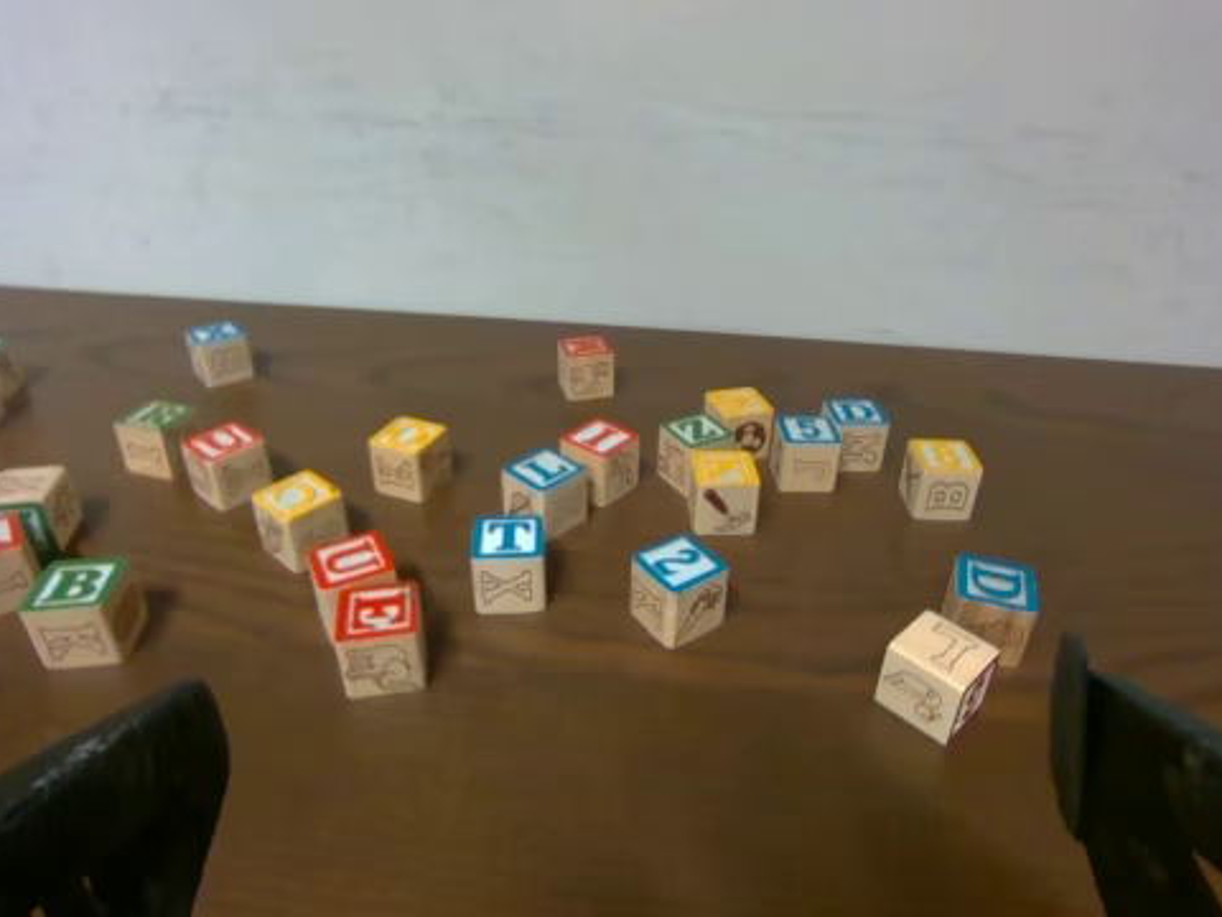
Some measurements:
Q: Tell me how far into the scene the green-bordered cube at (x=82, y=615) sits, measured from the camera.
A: 30.9 centimeters
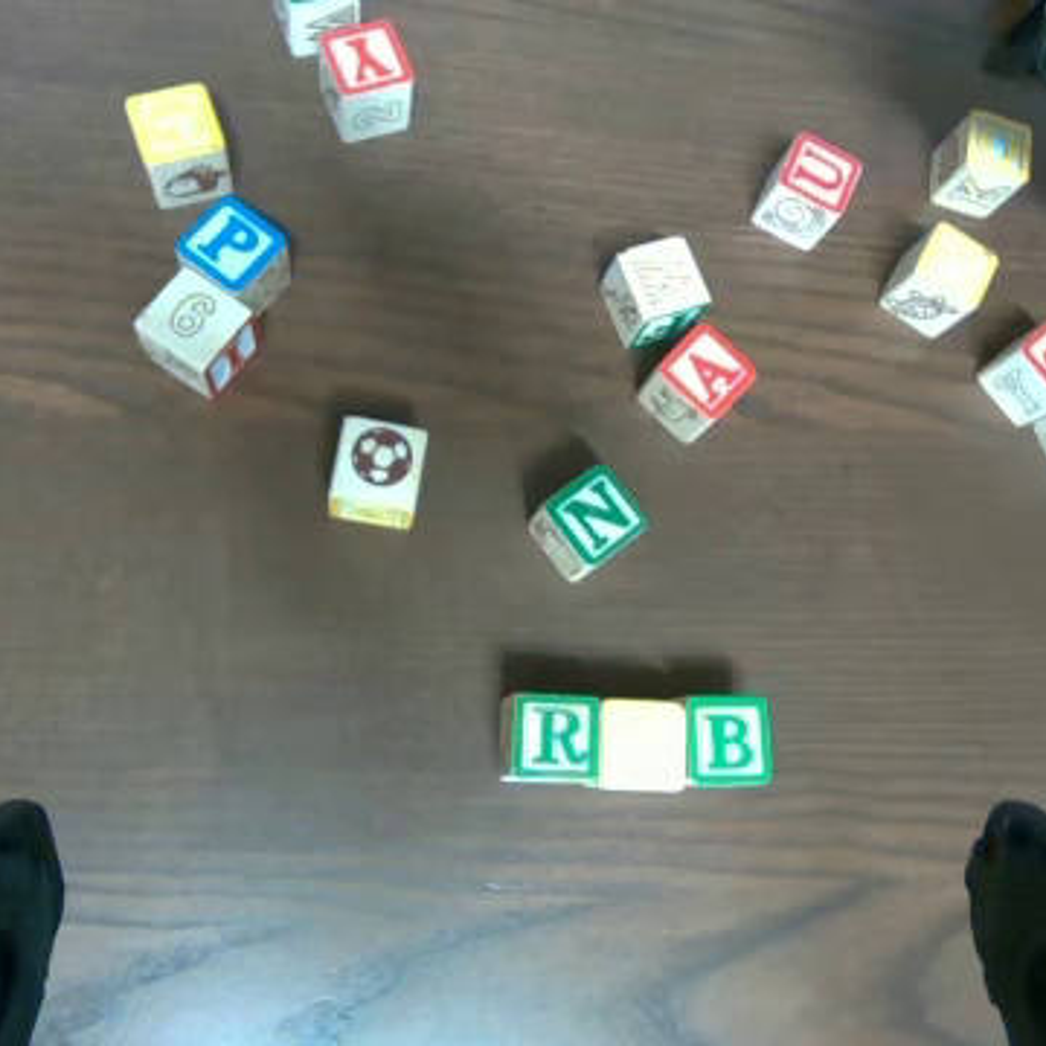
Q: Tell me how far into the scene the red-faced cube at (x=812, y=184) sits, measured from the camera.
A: 38.8 centimeters
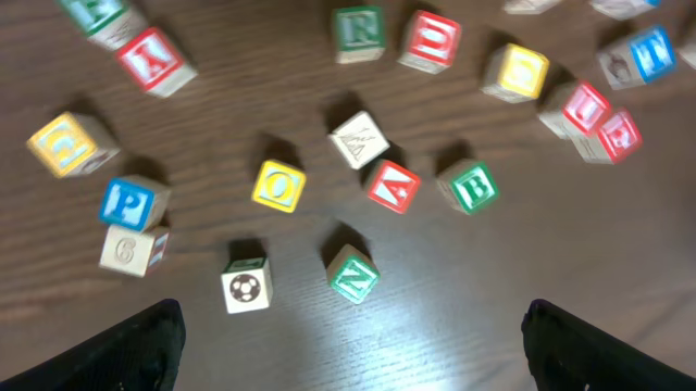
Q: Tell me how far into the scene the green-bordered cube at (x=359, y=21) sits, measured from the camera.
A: 23.5 centimeters
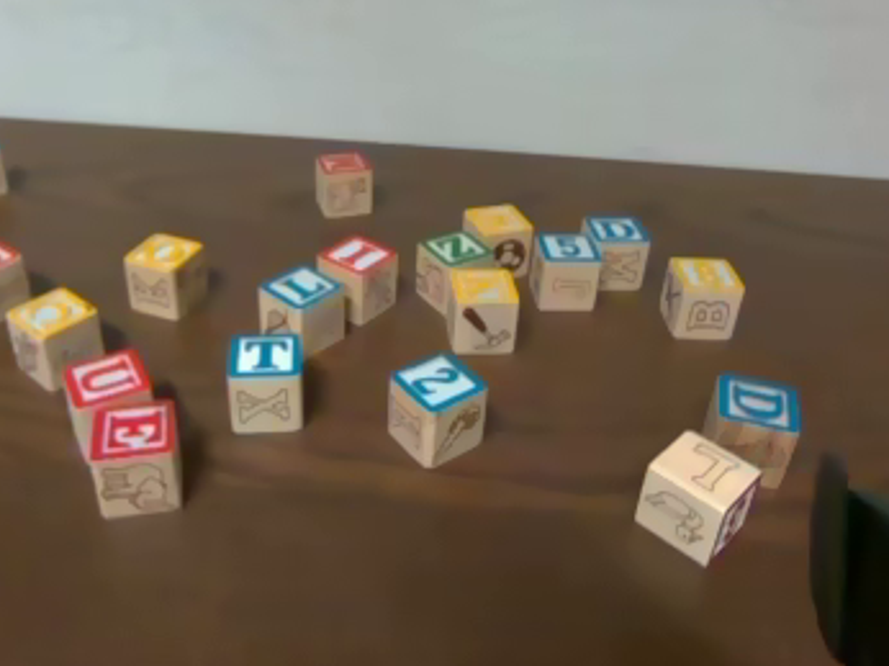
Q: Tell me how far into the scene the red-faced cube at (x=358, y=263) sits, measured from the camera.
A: 41.5 centimeters
